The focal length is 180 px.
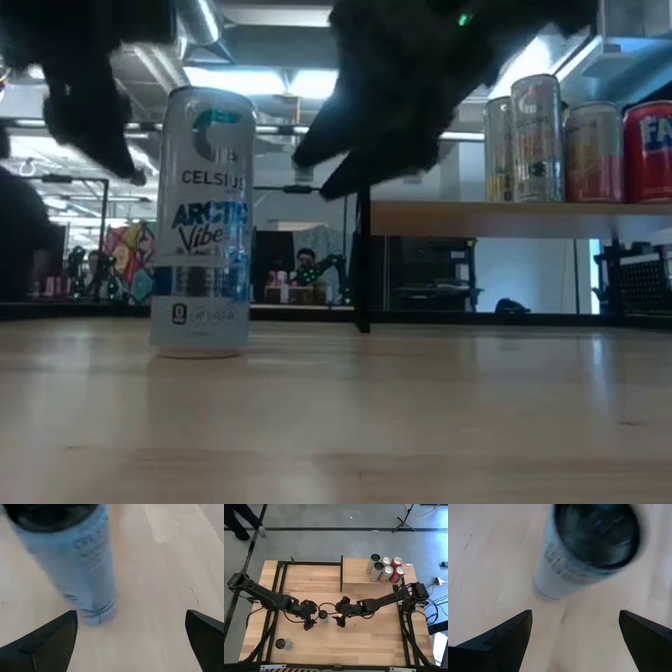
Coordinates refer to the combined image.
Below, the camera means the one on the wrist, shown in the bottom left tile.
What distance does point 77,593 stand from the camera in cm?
14.0

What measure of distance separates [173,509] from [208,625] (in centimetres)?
27.7

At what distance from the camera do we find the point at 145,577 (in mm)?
248

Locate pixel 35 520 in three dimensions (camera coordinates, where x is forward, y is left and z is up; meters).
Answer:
(0.089, 0.037, 0.033)

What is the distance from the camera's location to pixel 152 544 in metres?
0.274

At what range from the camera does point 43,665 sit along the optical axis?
65 millimetres

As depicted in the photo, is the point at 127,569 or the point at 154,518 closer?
the point at 127,569

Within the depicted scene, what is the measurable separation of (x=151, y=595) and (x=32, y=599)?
160 mm

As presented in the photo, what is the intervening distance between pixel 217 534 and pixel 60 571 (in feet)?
0.867

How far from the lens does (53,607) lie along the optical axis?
0.238m

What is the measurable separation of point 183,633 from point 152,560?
0.109 metres

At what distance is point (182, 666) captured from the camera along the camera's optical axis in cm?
19.3

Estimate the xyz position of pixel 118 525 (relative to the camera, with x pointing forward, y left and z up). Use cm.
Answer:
(29.9, -1.1, 10.4)

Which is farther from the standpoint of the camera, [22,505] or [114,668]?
[114,668]

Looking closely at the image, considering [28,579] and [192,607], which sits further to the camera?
[28,579]

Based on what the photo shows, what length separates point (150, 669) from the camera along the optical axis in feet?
0.636

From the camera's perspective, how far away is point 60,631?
3.08 inches

